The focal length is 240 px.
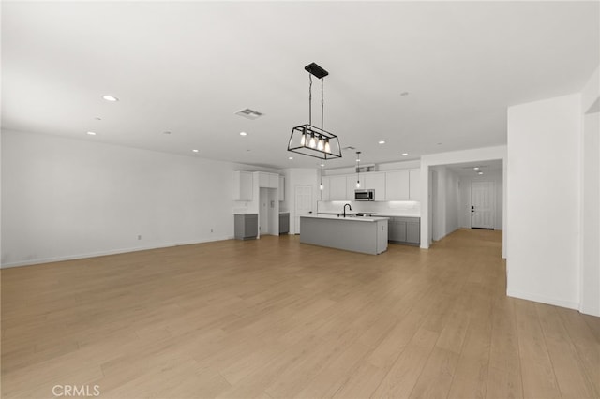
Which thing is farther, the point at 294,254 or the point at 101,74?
the point at 294,254

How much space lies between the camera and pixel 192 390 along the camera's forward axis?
1.78 m

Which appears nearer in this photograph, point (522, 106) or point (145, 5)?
point (145, 5)

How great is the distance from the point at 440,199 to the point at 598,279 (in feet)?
20.6

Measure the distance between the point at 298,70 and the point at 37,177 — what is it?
659 cm

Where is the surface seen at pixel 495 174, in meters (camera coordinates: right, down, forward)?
(9.13, -1.16, 11.20)

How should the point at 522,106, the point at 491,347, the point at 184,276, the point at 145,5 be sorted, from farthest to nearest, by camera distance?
the point at 184,276
the point at 522,106
the point at 491,347
the point at 145,5

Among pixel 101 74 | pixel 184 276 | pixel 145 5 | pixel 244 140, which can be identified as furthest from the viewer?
pixel 244 140

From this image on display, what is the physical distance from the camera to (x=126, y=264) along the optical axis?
5344 millimetres

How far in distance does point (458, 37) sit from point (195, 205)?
7910 mm

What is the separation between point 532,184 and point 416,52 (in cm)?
279

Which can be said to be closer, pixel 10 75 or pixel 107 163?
pixel 10 75

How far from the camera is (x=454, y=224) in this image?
446 inches

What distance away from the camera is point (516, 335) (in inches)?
100

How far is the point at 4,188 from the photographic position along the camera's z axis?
5062 millimetres

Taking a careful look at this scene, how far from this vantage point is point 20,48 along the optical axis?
90.4 inches

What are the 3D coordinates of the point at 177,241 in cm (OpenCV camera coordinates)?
(-390, 133, 764)

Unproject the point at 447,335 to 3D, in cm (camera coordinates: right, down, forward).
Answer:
(155, 143, 252)

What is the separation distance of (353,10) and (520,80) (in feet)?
8.10

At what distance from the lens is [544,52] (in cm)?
232

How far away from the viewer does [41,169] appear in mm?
5461

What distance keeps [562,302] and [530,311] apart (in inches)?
23.9

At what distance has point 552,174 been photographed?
11.0 feet
